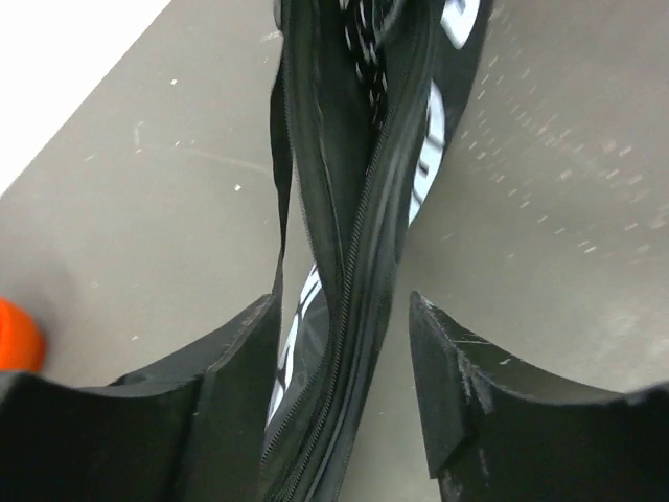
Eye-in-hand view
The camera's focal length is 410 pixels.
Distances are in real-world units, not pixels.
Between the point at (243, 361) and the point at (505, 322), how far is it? It comes to 21.9cm.
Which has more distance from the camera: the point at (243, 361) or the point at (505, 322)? The point at (505, 322) is further away.
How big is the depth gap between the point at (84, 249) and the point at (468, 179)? Roughly 12.7cm farther from the camera.
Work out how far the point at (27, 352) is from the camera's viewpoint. Close to 38.0cm.
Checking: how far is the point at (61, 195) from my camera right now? About 48.0cm from the camera.
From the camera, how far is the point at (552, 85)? It's roughly 30.9cm from the lens.
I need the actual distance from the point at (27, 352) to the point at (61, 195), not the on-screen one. Approximately 19.5cm.
